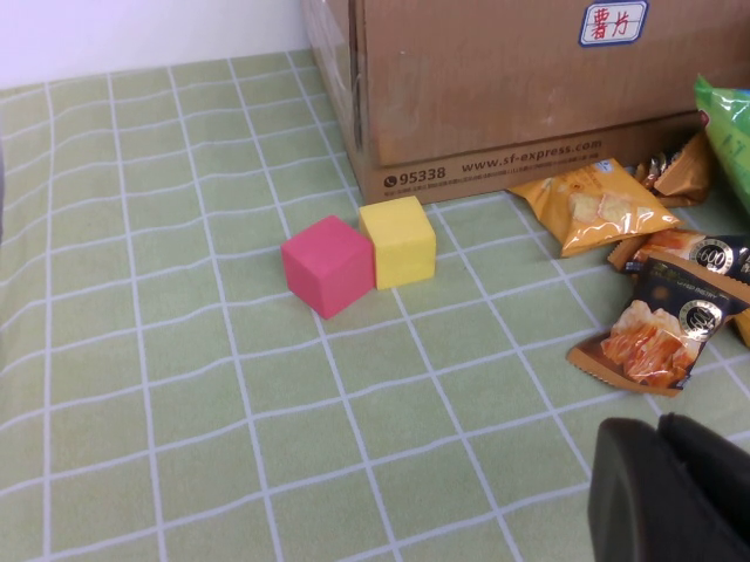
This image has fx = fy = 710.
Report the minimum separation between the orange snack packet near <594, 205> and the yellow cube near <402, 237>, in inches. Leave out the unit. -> 3
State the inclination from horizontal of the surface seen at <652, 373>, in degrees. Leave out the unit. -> 29
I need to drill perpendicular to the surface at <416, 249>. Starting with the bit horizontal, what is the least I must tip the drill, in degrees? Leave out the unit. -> 1
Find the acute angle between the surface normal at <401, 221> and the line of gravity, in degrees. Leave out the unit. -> 2
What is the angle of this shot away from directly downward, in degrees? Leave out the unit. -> 44
